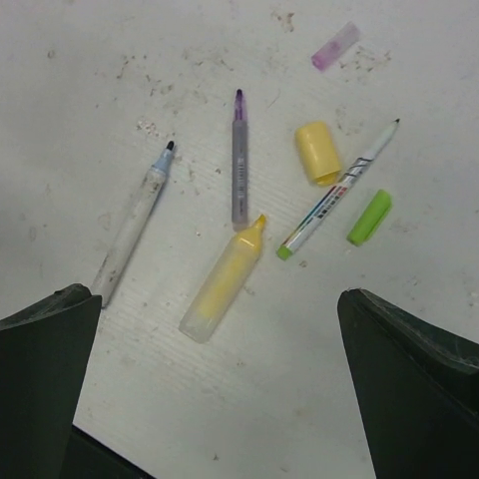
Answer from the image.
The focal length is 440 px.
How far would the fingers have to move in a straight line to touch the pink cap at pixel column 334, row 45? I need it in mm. 252
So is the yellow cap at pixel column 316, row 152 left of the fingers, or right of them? right
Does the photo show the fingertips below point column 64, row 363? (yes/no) no
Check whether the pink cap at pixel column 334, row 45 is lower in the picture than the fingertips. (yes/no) no
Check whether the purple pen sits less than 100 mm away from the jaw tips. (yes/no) no
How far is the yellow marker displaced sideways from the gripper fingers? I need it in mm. 3 right
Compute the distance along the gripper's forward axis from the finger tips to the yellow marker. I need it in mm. 96
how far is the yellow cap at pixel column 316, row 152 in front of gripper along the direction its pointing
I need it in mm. 163
